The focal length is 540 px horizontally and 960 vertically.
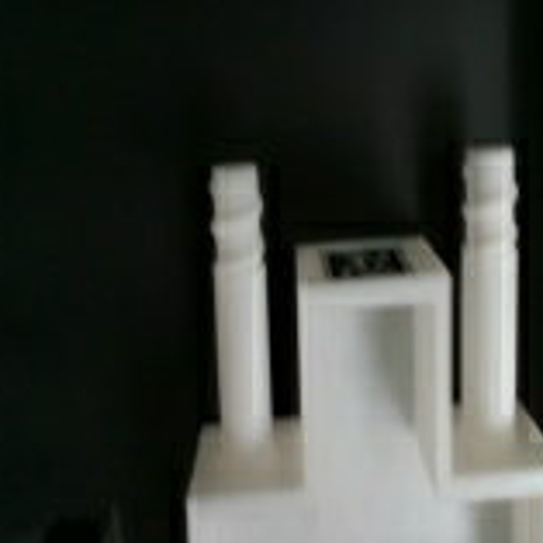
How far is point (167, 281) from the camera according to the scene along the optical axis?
0.557ft

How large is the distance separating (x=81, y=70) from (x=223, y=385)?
66 mm

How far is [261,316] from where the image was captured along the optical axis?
0.155 metres

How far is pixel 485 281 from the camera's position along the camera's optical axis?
146mm

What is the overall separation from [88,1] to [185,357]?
65 millimetres

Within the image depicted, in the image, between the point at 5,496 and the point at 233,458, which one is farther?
the point at 5,496

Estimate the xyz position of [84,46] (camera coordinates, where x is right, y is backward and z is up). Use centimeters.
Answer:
(-5.3, -16.2, 3.6)

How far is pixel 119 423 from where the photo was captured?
175 millimetres

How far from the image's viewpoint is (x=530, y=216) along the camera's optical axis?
16.6 cm

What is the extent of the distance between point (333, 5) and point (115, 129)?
6.7 cm

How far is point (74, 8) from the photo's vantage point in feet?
0.528

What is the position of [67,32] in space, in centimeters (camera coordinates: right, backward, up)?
(-5.8, -16.2, 3.8)

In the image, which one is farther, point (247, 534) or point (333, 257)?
point (247, 534)

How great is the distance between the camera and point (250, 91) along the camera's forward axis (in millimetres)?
163

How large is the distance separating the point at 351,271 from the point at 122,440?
3.16 inches

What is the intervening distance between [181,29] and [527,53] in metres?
0.103

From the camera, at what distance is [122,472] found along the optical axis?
0.177 m

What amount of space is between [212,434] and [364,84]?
74mm

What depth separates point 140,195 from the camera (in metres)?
0.167

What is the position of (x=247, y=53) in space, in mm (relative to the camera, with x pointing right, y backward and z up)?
(-7, -162, 36)
